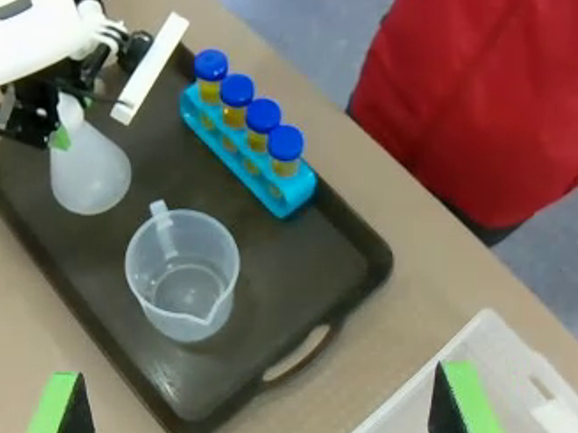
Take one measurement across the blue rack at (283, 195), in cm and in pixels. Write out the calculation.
Physical size ≈ 17.6 cm
Opposite edges: (188, 87), (304, 203)
Size in pixels = √((304 - 188)² + (203 - 87)²) = 164 px
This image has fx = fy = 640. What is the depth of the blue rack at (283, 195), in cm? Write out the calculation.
Distance from the camera = focal length × physical size / size in pixels = 640 × 17.6 / 164 = 68.7 cm
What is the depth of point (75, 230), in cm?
66.1
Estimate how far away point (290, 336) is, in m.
0.621
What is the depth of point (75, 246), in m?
0.653
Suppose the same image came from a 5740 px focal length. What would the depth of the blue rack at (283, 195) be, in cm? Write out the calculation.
Distance from the camera = focal length × physical size / size in pixels = 5740 × 17.6 / 164 = 616.0 cm
